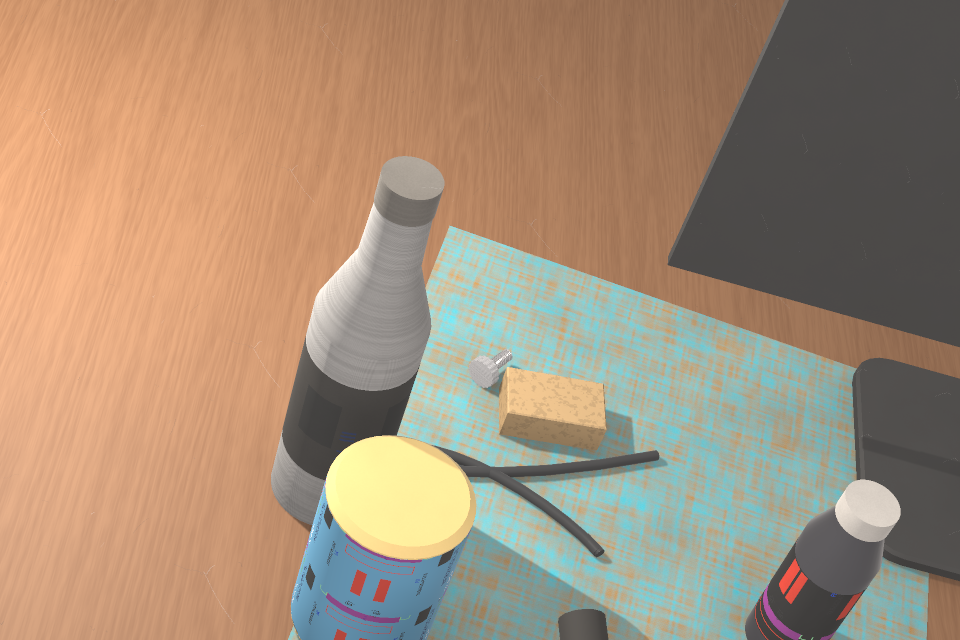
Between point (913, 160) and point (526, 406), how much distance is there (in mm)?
262

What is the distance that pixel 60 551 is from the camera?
0.84 meters

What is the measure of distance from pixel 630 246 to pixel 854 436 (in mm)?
200

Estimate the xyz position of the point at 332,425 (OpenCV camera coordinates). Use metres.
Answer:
(-0.075, 0.054, 0.833)

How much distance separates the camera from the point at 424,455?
0.80 meters

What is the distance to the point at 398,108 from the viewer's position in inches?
45.76

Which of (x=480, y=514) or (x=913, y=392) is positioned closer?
(x=480, y=514)

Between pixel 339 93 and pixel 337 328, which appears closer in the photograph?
pixel 337 328

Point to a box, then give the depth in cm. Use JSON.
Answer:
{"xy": [552, 409], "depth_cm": 96.5}

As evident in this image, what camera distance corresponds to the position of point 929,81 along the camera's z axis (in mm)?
836

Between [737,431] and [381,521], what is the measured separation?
0.33m

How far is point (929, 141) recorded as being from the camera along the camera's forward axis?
0.86 meters

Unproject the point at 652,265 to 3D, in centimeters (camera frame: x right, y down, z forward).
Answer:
(11.8, -3.7, 111.2)

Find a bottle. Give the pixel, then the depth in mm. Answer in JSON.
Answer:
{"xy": [361, 339], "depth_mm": 792}

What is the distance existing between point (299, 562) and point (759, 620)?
0.833ft

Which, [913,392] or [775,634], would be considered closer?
[775,634]

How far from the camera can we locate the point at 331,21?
121.4 cm

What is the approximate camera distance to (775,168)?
88.7 cm

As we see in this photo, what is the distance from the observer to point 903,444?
1.04 metres
